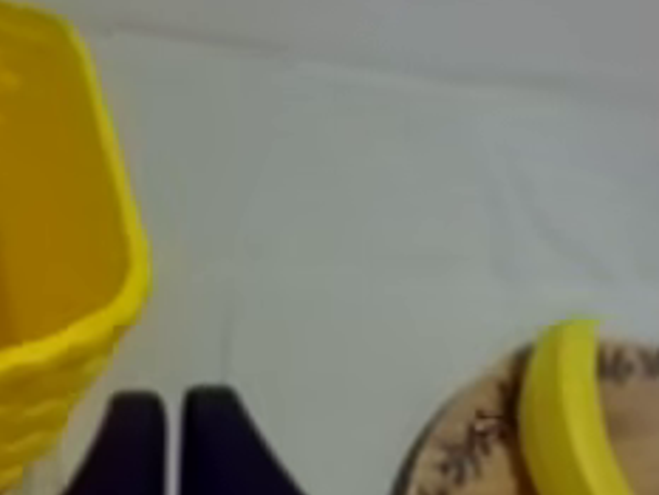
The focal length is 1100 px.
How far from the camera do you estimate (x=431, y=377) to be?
56.7cm

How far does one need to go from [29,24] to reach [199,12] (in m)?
0.236

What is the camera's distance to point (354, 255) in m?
0.620

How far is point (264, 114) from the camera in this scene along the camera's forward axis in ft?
2.277

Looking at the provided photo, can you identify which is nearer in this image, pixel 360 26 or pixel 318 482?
pixel 318 482

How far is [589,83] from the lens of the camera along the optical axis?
82.5 centimetres

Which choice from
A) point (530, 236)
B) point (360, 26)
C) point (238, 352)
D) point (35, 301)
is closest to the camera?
point (35, 301)

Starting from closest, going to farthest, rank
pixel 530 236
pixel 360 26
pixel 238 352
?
1. pixel 238 352
2. pixel 530 236
3. pixel 360 26

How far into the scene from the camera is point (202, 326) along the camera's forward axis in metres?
0.547

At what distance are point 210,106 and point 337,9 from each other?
122 mm

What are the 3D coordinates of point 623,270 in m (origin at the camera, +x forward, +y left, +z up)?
(0.687, -0.190, -0.015)

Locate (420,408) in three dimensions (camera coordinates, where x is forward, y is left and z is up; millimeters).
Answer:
(548, -46, -81)

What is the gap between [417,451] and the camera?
20.75 inches

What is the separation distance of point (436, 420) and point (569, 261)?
188 mm

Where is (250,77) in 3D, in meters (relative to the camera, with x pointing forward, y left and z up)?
(0.719, 0.052, 0.112)

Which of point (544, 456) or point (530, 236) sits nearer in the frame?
point (544, 456)

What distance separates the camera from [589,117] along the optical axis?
2.684ft

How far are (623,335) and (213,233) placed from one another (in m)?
0.251

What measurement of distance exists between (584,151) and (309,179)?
9.14 inches

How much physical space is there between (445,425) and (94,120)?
221mm

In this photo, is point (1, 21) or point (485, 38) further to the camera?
point (485, 38)

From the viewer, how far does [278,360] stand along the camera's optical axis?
0.547 metres

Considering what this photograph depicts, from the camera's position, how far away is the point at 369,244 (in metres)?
0.632
